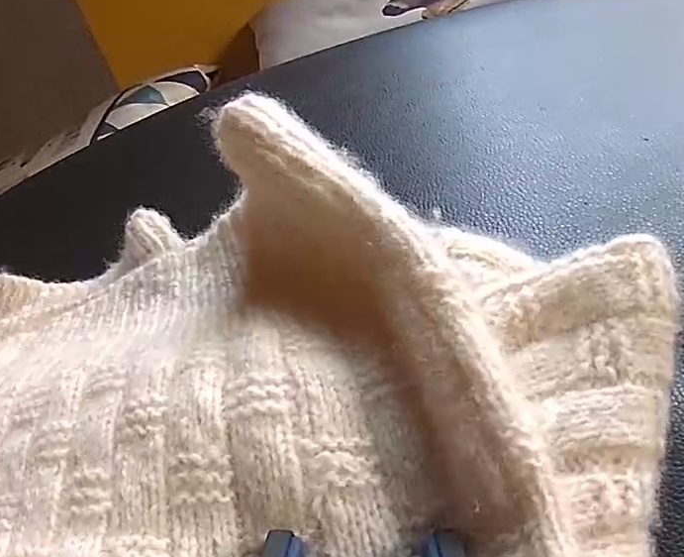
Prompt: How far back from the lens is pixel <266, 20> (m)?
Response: 0.819 meters, roughly.

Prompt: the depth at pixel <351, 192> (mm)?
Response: The depth is 144 millimeters.

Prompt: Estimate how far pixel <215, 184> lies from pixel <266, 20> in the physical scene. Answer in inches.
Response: My estimate is 23.1 inches.

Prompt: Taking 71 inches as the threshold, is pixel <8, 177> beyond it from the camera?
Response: no

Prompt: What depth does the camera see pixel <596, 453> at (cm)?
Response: Roughly 10.4 centimeters from the viewpoint.

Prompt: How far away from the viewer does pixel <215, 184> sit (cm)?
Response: Close to 32.9 centimeters.

